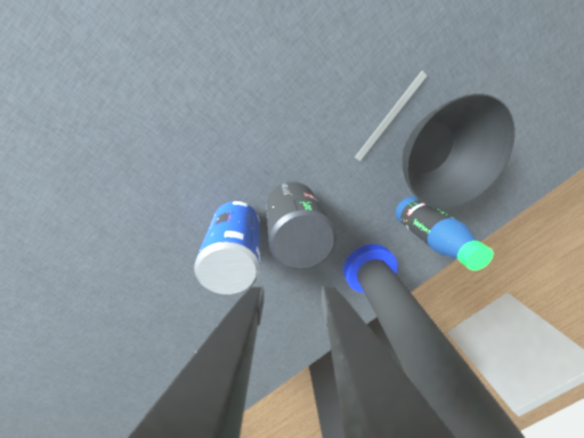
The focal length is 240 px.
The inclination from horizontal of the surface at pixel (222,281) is 0°.
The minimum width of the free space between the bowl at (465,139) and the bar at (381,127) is 1.2 in.
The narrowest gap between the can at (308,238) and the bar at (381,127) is 3.0 in.
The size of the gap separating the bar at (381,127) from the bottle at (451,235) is 4.0 in.
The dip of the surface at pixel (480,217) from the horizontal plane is 0°.
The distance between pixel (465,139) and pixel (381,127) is 4.6 in.
